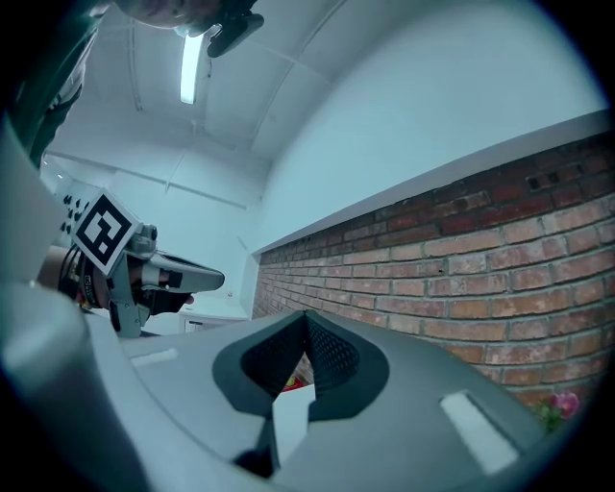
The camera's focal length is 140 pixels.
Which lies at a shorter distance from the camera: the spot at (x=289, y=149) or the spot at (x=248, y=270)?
The spot at (x=289, y=149)
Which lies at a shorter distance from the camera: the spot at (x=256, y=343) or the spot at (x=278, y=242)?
The spot at (x=256, y=343)
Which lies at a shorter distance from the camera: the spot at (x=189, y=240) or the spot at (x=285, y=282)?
The spot at (x=285, y=282)
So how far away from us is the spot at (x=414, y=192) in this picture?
0.390m
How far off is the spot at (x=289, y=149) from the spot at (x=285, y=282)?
1.550m
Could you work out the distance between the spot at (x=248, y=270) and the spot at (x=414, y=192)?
1.997m
